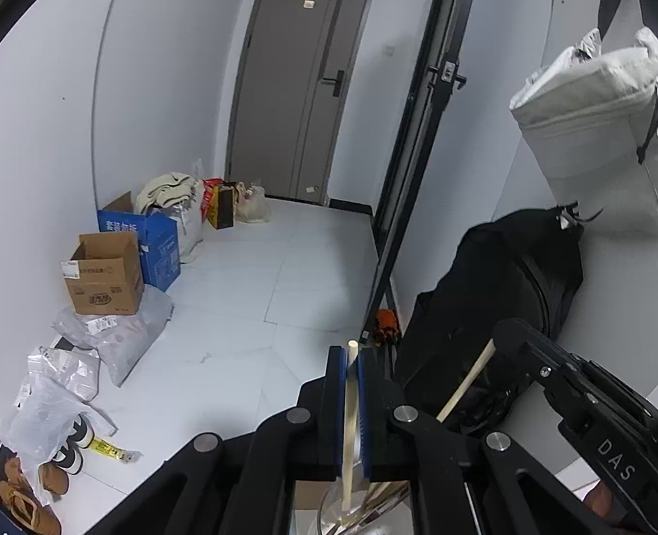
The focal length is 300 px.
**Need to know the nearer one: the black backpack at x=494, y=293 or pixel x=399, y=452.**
Pixel x=399, y=452

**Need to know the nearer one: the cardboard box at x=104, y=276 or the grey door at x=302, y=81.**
The cardboard box

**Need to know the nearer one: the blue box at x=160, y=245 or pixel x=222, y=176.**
The blue box at x=160, y=245

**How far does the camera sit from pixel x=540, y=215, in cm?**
35.9 cm

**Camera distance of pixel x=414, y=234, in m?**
1.194 m

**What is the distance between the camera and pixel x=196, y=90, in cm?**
147.6 cm

